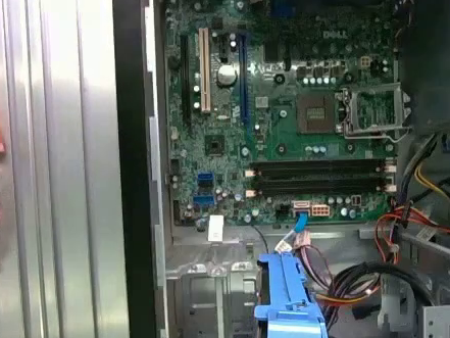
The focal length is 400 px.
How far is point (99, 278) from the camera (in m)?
0.458
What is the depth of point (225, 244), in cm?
43.1
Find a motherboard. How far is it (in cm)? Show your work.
Pixel: (285, 102)
Edge pixels: (166, 111), (402, 107)
Span in the image = √((402 - 166)² + (111 - 107)²) = 236 px
True span ≈ 24.7 cm
Depth = focal length × true span / span in the image = 400 × 24.7 / 236 = 41.9 cm
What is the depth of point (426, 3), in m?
0.368
